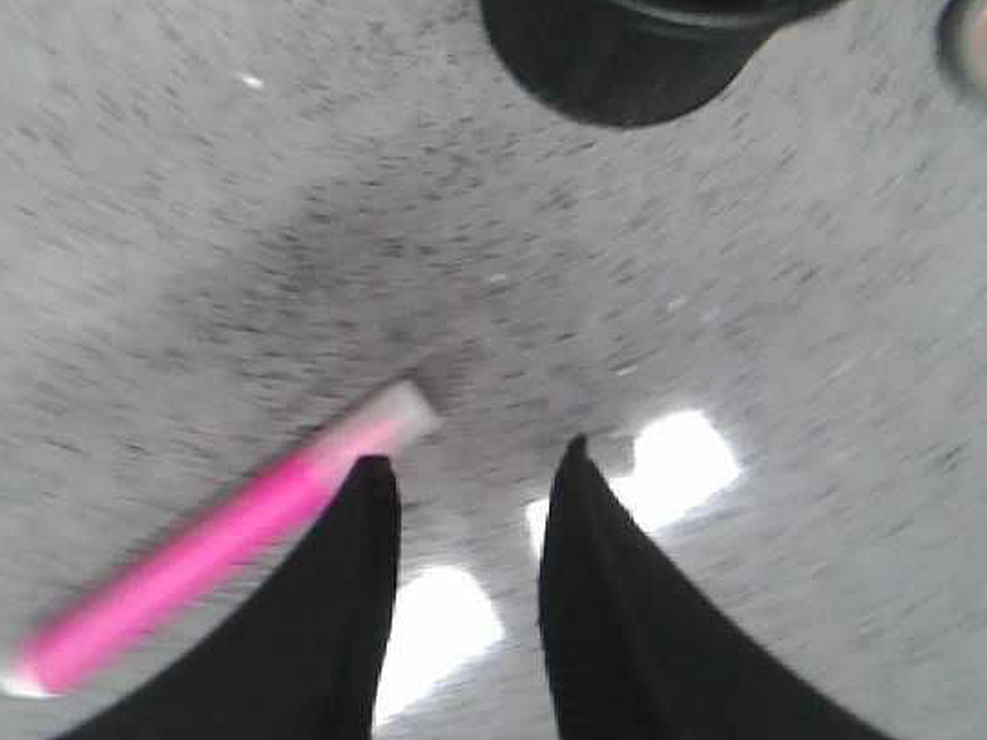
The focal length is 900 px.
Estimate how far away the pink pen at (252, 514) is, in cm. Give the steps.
Physical size ≈ 13.8 cm
Edge pixels: (5, 691), (420, 395)
Apparent size = √((420 − 5)² + (691 − 395)²) = 510 px
Depth = focal length × physical size ÷ apparent size = 900 × 13.8 ÷ 510 = 24.4 cm
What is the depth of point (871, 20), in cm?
26.5
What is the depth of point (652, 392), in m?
0.255
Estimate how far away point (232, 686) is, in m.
0.066
